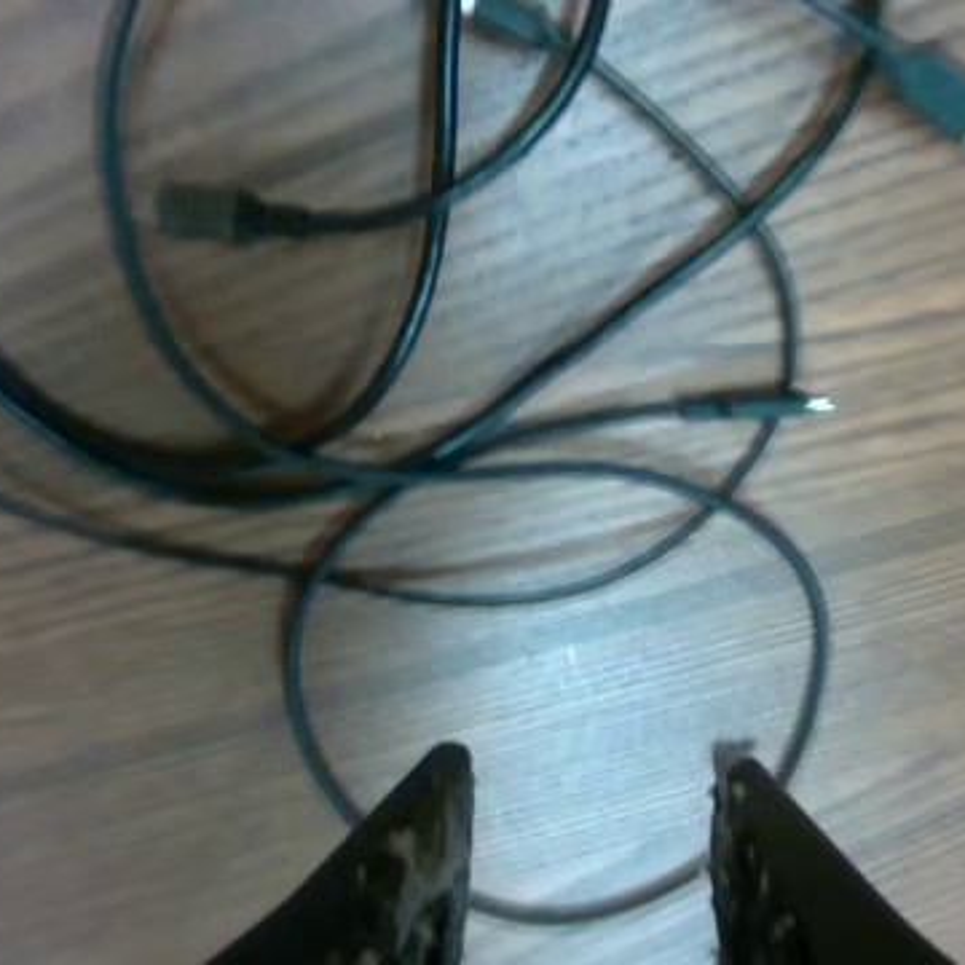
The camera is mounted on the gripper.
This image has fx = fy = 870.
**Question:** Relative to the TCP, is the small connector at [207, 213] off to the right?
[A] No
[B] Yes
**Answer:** [A] No

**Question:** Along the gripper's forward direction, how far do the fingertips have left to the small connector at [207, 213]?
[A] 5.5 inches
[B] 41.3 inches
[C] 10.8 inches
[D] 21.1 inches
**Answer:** [A] 5.5 inches

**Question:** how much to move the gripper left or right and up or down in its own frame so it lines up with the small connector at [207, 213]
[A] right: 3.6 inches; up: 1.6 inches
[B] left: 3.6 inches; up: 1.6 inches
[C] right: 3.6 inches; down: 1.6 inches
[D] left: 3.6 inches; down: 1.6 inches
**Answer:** [B] left: 3.6 inches; up: 1.6 inches

